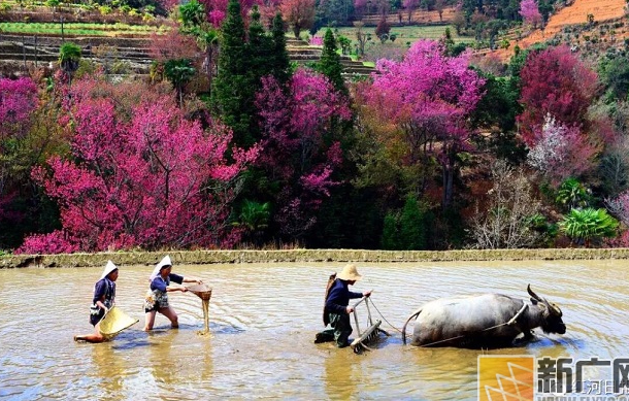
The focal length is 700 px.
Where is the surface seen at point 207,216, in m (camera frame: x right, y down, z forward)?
(-4.14, 0.64, 27.29)

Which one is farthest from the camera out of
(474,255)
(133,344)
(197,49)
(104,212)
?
(197,49)

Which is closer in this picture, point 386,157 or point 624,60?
point 386,157

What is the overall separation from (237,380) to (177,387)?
0.80 m

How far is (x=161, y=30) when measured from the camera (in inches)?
1921

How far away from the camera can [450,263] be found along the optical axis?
20.0 m

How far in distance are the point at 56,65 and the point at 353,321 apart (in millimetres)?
32006

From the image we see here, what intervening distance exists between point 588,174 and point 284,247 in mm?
19948

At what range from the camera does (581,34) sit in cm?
7202

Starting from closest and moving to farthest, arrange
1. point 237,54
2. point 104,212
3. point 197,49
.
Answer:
point 104,212, point 237,54, point 197,49

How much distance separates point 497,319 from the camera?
10693 millimetres

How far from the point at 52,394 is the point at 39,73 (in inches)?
1182

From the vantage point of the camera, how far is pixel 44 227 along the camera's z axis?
26949mm

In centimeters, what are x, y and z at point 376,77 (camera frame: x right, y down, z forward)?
(343, -675, 3861)

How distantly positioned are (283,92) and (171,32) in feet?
46.3

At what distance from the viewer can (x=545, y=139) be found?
1399 inches

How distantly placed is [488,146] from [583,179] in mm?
5729

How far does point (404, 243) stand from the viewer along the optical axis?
99.3 feet

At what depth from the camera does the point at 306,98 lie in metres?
31.5

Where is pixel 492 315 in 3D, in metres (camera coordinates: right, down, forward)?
(2.72, 1.77, 10.71)

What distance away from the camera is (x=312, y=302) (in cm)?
1426

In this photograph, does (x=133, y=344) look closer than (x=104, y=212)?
Yes

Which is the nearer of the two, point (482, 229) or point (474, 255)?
point (474, 255)
